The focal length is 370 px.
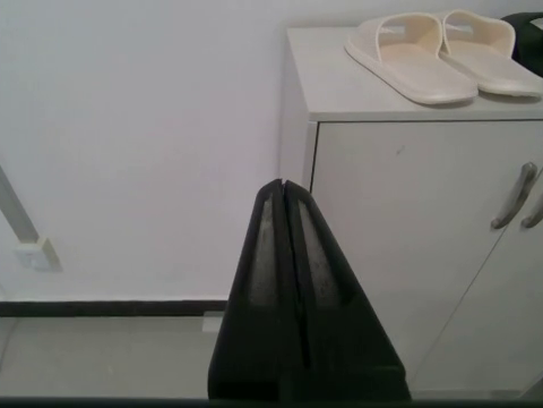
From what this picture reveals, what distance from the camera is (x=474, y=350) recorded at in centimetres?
72.8

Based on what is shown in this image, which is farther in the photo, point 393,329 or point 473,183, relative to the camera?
point 393,329

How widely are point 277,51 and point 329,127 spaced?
312mm

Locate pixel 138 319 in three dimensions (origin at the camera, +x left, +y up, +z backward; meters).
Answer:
(0.399, -0.341, -1.065)

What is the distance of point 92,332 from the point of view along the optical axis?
1.027 metres

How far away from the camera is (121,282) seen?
0.987 meters

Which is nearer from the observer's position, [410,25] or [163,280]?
[410,25]

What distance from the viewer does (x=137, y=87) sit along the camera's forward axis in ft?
2.150

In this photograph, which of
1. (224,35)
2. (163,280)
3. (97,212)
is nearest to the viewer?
(224,35)

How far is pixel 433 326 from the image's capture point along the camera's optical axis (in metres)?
0.659

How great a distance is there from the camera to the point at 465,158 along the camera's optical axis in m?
0.426

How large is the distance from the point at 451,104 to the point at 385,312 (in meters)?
0.359

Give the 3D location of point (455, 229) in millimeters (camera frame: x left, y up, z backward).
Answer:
(-241, -34, -499)

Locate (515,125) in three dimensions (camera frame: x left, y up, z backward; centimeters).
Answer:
(-26.0, 8.4, -40.7)

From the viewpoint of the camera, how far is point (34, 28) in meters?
0.583

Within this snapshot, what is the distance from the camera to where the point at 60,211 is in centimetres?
81.6

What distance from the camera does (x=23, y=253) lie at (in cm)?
85.4

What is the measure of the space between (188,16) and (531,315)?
774 millimetres

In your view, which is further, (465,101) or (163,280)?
(163,280)

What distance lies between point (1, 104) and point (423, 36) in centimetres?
71.7

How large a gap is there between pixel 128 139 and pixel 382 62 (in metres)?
0.501

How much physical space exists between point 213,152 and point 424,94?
0.456 metres

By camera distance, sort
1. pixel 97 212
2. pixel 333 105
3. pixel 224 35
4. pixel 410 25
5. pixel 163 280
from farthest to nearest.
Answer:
pixel 163 280 → pixel 97 212 → pixel 224 35 → pixel 410 25 → pixel 333 105
